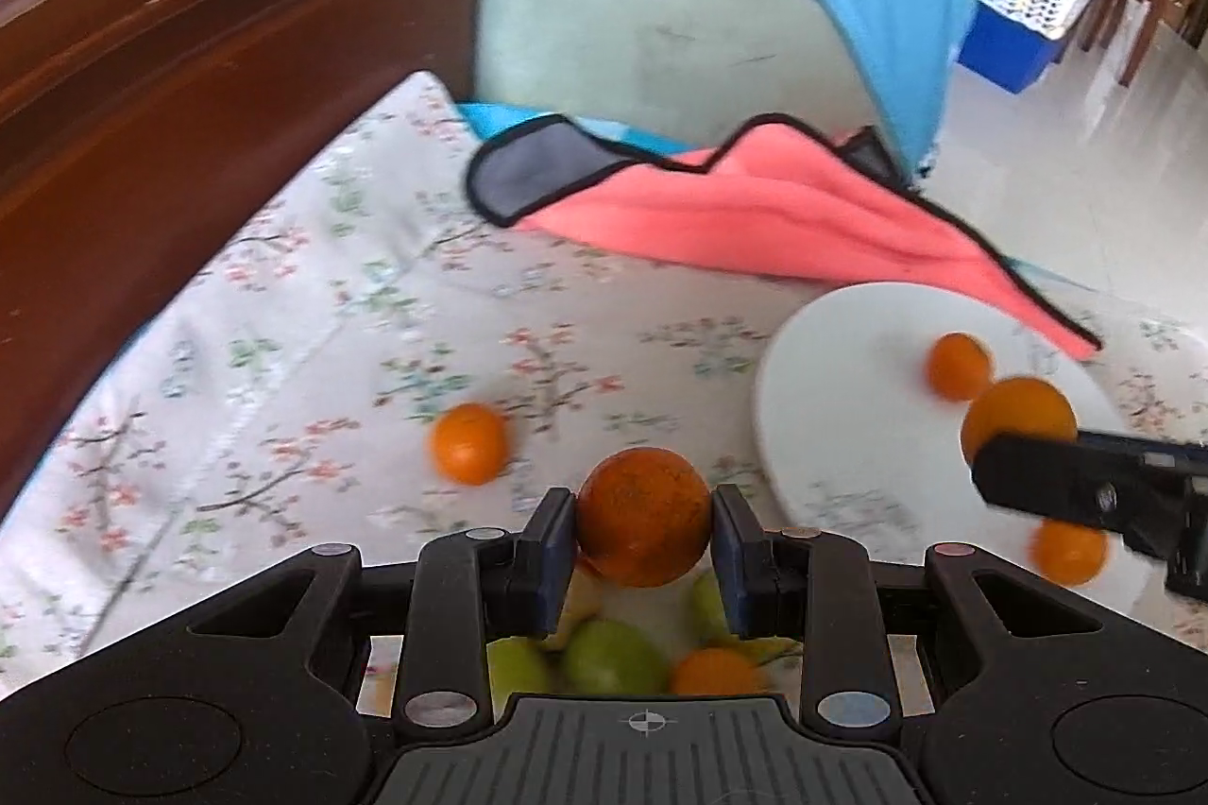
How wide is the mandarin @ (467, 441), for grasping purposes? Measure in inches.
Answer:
About 1.1 inches across.
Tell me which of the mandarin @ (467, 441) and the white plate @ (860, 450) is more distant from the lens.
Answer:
The white plate lies farther out.
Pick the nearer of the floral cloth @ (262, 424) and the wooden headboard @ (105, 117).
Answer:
The wooden headboard is closer to the camera.
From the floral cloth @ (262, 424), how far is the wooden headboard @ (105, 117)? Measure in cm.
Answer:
roughly 13.5 centimetres
